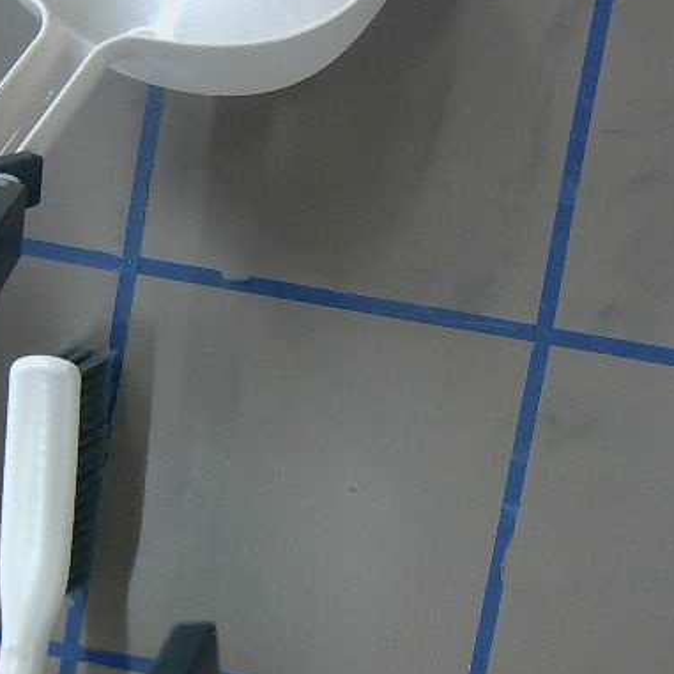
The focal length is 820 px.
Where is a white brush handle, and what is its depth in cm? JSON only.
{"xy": [39, 455], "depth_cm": 43.1}
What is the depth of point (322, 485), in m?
0.483
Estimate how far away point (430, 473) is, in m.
0.480
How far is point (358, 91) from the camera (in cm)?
46.5
